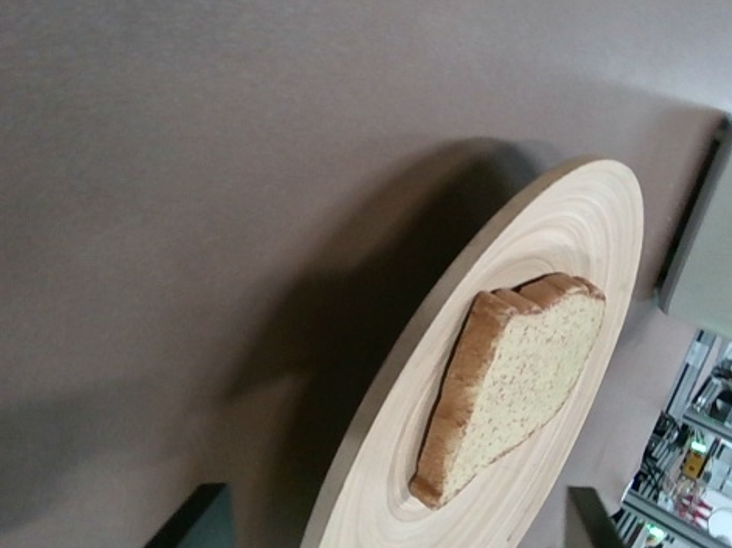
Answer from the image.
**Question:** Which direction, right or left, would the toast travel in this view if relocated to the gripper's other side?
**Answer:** Left.

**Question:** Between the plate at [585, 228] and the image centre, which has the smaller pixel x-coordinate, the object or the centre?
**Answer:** The centre.

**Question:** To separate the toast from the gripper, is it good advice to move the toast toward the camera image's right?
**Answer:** Yes.

